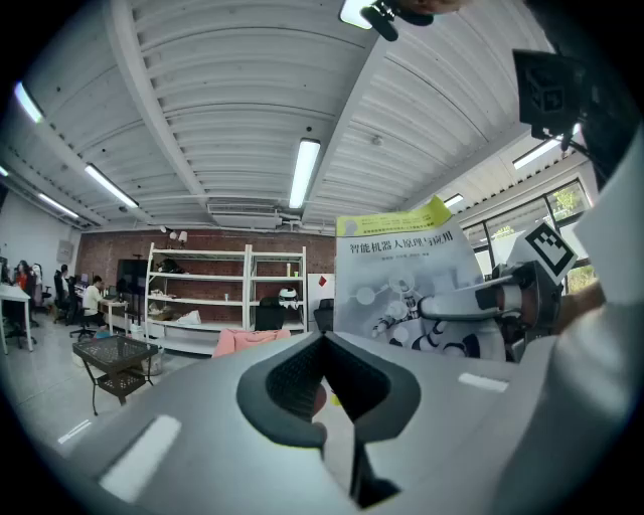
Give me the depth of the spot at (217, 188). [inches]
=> 89.6 in
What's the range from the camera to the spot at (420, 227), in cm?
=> 19.6 cm
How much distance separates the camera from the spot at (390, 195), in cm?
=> 269.4 cm
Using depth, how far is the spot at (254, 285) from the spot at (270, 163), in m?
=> 2.225 m
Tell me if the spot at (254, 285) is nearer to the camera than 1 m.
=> no
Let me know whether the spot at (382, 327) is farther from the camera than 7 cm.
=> yes
